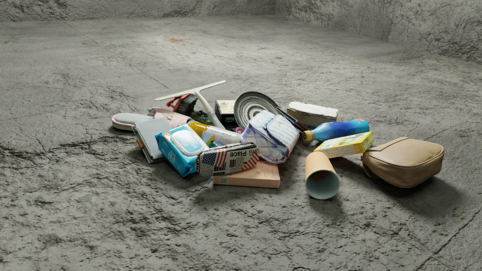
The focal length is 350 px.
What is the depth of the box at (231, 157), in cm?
80.9
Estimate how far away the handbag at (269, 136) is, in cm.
93.0
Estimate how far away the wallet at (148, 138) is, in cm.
91.5
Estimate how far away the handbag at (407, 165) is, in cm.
89.0
